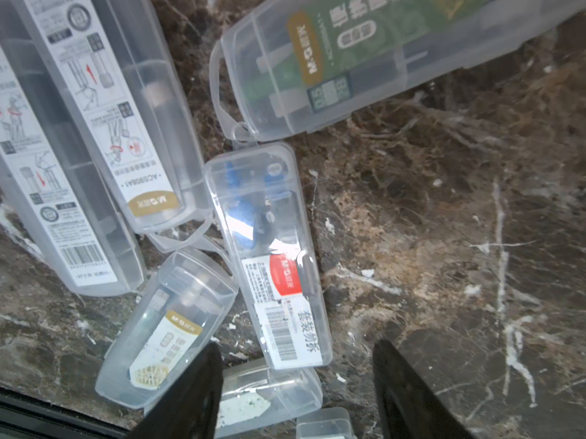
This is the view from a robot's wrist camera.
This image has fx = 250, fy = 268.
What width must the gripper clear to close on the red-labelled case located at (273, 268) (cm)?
Around 4.2 cm, I'd say.
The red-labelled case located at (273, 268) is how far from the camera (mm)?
128 mm or so.
